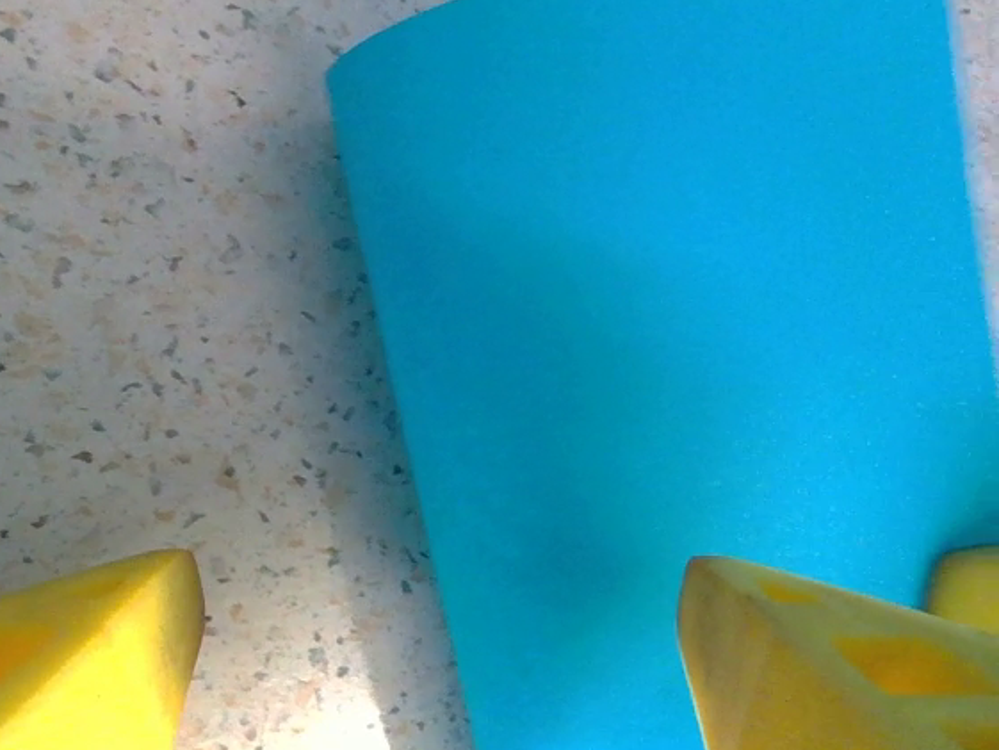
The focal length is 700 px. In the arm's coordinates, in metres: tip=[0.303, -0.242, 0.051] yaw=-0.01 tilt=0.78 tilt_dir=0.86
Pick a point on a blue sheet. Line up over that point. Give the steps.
Blue sheet: at (656, 173)
Spot straight below the gripper: (322, 540)
Error right in the picture ≈ 0.028 m
Error up in the picture ≈ 0.058 m
Picture right, in the arm's axes = (cos(yaw), sin(yaw)) = (cos(-0.01), sin(-0.01)) = (1.000, -0.010)
Picture up, in the arm's axes = (-sin(yaw), cos(yaw)) = (0.010, 1.000)
Move = error right · picture right + error up · picture up = 0.028 · (1.000, -0.010) + 0.058 · (0.010, 1.000) = (0.029, 0.058) m
Target = tip + move = (0.303, -0.242) + (0.029, 0.058) = (0.332, -0.184) m
Length of the move = √(0.029² + 0.058²) = 0.065 m
Lined up before moving (within 0.02 m)? 0.065 ≥ 0.02, so no
